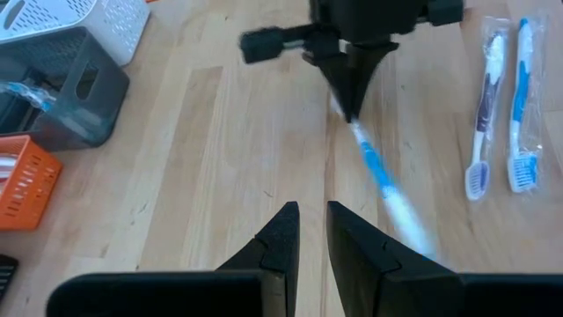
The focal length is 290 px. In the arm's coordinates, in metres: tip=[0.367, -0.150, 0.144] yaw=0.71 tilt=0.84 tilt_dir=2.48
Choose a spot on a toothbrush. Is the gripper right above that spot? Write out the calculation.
Toothbrush: at (522, 159)
Where the gripper would land: (334, 263)
Error right in the image ≈ 0.157 m
Error up in the image ≈ 0.071 m
Image right, in the arm's axes = (cos(yaw), sin(yaw)) = (cos(0.71), sin(0.71)) = (0.758, 0.652)
Image up, in the arm's axes = (-sin(yaw), cos(yaw)) = (-0.652, 0.758)
Move = error right × image right + error up × image up = 0.157 × (0.758, 0.652) + 0.071 × (-0.652, 0.758) = (0.073, 0.156) m
Target = tip + move = (0.367, -0.150) + (0.073, 0.156) = (0.440, 0.006) m
Distance to move = √(0.073² + 0.156²) = 0.172 m
Lined up (within 0.02 m)? 0.172 ≥ 0.02, so no
